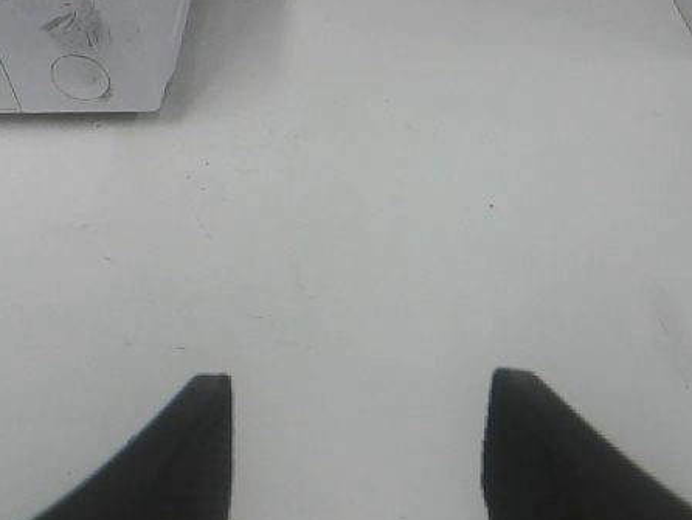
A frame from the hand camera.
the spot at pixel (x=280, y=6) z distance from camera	63.8 cm
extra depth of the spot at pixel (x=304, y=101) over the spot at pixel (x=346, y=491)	18.6 cm
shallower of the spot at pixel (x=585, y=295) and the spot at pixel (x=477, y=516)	the spot at pixel (x=477, y=516)
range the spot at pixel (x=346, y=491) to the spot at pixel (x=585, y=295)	17.8 cm
